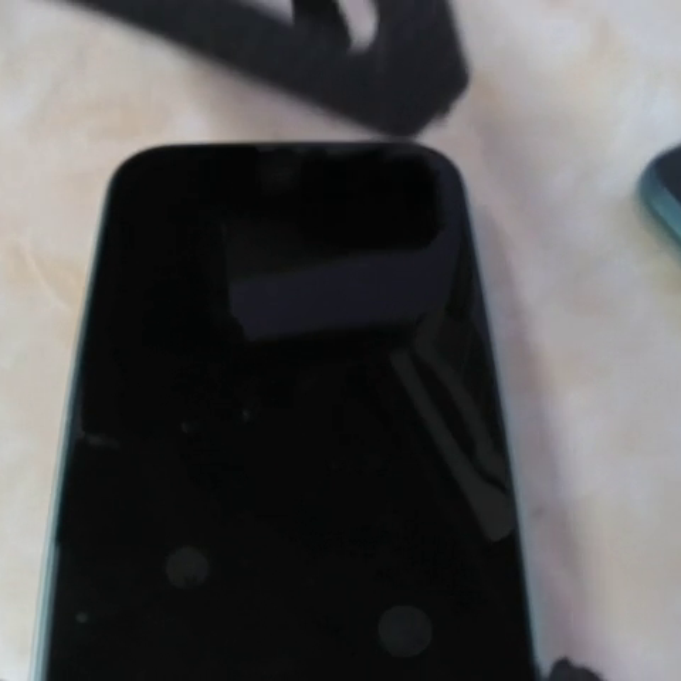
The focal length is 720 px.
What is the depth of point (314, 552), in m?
0.10
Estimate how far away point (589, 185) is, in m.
0.18
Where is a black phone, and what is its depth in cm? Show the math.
Position in the image: (285, 500)
Edges: (70, 412), (500, 412)
Apparent span = 500 - 70 = 430 px
Actual span ≈ 6.8 cm
Depth = focal length * actual span / apparent span = 720 * 6.8 / 430 = 11.4 cm
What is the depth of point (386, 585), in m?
0.10
